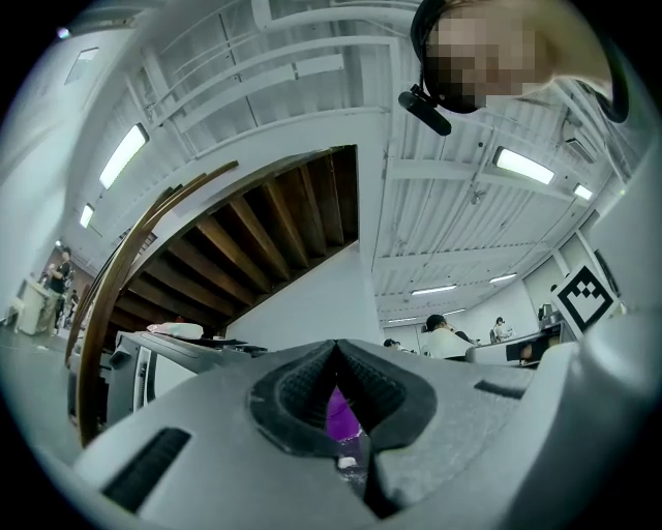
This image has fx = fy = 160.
Q1. Please report the distance between the lens and the surface at column 329, row 276. Answer in centimeters. Reply in plain English.
A1. That's 194 centimetres.

Q2. How far do you reckon the surface at column 442, row 296 is from the surface at column 441, row 251? Answer in centimeters. Reply in plain English.
A2. Just about 274 centimetres.

Q3. Roughly how far is the surface at column 192, row 328 from the surface at column 329, row 276 in the actual scene? Answer in centimeters. Reply in plain English.
A3. Straight line: 151 centimetres.

